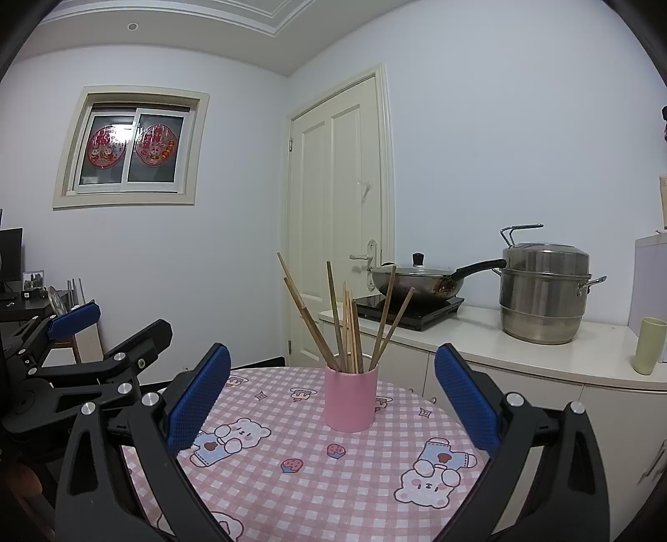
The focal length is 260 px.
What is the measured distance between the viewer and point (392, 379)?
0.62 metres

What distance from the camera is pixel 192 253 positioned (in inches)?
58.45

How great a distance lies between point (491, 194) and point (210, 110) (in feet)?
5.95

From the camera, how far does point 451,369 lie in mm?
97

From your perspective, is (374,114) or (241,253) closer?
(374,114)

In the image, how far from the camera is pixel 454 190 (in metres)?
0.94

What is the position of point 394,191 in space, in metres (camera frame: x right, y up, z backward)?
(0.297, 0.384, -1.159)

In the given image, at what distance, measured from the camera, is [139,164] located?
4.051ft

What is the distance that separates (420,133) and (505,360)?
1020 millimetres

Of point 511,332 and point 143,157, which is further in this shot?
point 143,157

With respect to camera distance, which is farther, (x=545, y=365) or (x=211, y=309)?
(x=211, y=309)

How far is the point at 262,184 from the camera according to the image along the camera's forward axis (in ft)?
5.78

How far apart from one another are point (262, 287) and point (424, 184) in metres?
1.30

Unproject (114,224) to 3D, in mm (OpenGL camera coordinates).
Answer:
(-1313, 288, -1125)

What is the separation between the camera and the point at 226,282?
1.65 metres

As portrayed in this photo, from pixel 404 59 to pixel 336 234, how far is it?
43.39 inches

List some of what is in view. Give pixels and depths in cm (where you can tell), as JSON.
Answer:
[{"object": "pale green cup", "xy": [648, 350]}, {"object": "white counter", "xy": [521, 350], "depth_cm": 44.0}, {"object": "steel steamer pot", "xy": [542, 296], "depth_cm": 44.5}, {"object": "pink cup", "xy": [350, 398], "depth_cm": 33.3}, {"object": "lidded wok", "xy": [417, 279], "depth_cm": 69.5}, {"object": "pink checked bear-print cloth", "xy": [317, 467], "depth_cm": 26.2}]

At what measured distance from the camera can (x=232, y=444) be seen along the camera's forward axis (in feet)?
0.95
